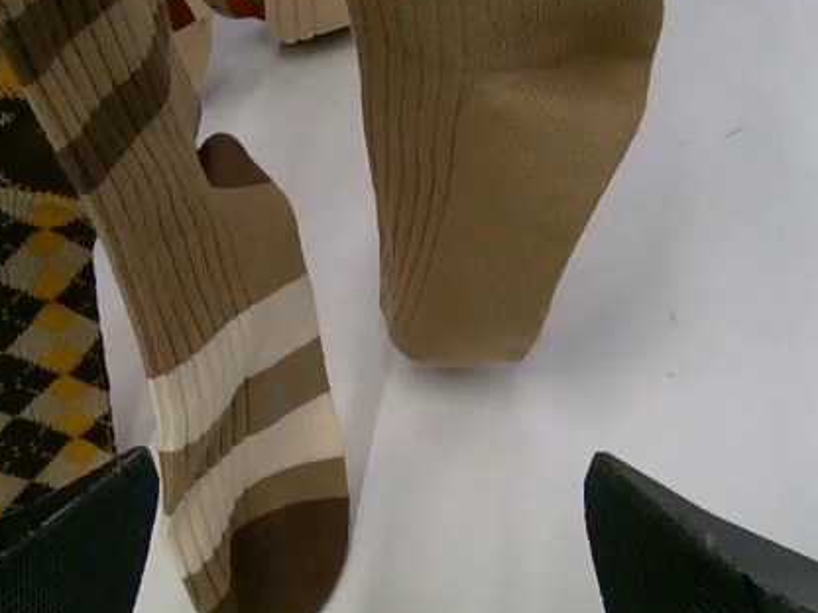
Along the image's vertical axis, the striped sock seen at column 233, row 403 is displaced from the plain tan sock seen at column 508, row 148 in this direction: down.
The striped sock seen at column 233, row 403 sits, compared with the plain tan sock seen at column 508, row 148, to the left in the photo.
